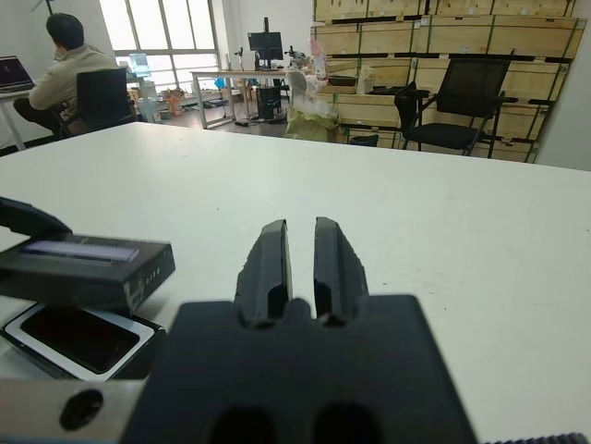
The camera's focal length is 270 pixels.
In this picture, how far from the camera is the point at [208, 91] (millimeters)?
4466mm.
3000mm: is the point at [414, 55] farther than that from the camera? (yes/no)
No.
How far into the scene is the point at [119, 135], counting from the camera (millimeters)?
762mm.
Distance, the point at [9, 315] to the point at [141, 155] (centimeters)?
45.8cm.
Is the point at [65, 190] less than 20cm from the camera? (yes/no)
No.
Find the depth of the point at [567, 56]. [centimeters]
177.2cm.
